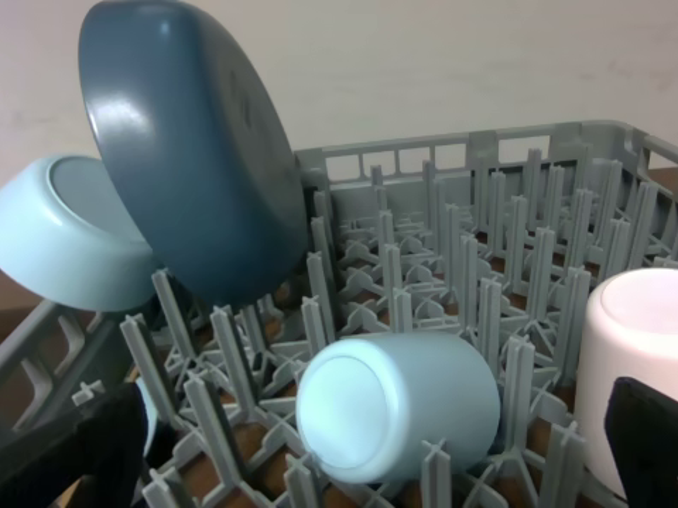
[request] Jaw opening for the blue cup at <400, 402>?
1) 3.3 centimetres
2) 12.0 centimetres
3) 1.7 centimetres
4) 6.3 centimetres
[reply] 4)
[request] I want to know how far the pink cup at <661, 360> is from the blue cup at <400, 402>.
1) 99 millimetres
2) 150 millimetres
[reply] 1)
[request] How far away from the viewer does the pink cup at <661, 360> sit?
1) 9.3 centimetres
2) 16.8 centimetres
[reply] 2)
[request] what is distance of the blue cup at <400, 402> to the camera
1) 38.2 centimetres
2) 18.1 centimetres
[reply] 2)
